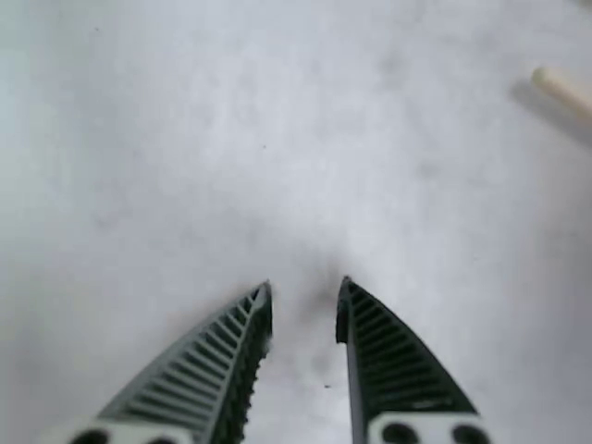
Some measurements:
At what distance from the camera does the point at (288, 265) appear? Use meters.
about 0.131 meters
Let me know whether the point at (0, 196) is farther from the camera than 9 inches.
no
